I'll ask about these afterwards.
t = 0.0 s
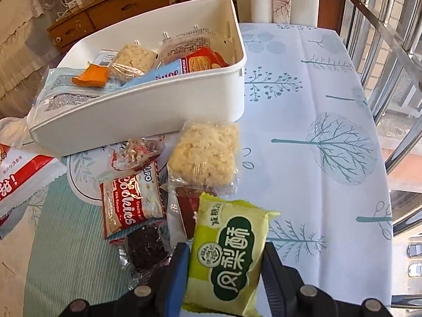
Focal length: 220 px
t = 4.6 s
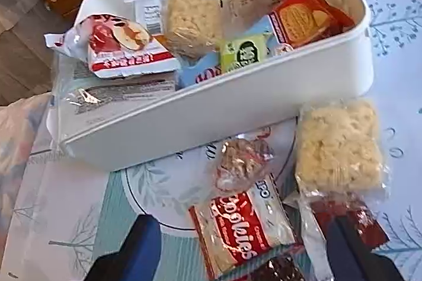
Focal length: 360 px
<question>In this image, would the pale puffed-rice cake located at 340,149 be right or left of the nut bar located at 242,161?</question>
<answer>Right.</answer>
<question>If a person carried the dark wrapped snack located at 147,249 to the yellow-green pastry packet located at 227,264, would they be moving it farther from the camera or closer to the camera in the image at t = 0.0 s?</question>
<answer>Closer.</answer>
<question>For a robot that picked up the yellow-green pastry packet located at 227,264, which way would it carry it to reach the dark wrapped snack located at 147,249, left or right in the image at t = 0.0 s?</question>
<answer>Left.</answer>
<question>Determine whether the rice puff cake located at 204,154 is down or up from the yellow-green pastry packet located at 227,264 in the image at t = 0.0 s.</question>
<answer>Up.</answer>
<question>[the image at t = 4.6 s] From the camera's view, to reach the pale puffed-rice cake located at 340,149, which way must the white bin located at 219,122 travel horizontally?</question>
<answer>Right.</answer>
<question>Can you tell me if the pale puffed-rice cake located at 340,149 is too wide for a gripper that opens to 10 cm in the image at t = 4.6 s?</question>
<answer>No.</answer>
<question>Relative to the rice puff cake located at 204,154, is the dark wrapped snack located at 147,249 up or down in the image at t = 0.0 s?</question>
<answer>Down.</answer>
